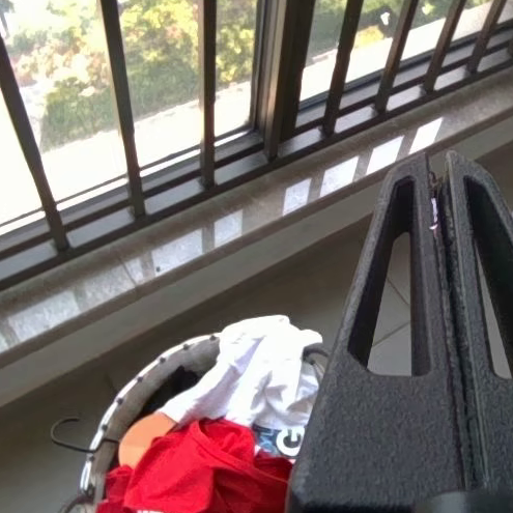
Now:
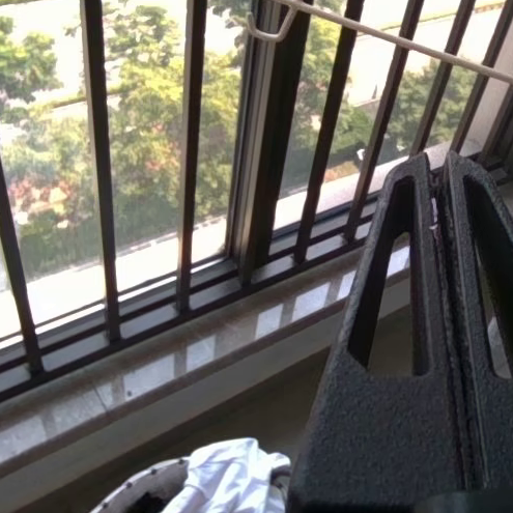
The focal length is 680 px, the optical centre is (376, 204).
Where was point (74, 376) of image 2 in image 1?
[101, 252]
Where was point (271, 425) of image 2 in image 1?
[302, 296]
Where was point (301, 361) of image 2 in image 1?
[330, 235]
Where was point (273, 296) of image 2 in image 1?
[300, 171]
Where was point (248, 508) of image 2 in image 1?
[280, 384]
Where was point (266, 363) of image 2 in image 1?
[295, 238]
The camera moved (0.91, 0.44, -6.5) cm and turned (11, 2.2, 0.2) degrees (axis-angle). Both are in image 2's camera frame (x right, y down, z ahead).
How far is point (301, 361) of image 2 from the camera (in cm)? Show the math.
Same point in image 1: (330, 235)
Lens distortion: small
With the camera's turn undone = (330, 235) rotated by (-11, -2.2, -0.2) degrees = (302, 369)
Shift in y = 369 - 361 = 8 px, too small to triangulate
Depth by eye: about 156.0 cm
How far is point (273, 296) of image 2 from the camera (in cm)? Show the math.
Same point in image 1: (300, 171)
Lens distortion: small
With the camera's turn undone = (300, 171) rotated by (-11, -2.2, -0.2) degrees = (273, 303)
Shift in y = 303 - 296 = 7 px, too small to triangulate
Depth by eye: about 142.1 cm
